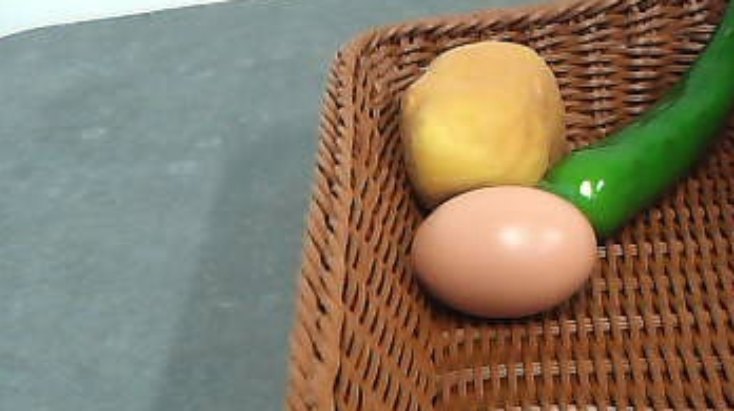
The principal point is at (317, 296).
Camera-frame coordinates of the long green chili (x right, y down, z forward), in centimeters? 13.1, -6.6, 36.1
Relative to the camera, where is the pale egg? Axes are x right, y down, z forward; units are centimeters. 5.9, -1.4, 30.2
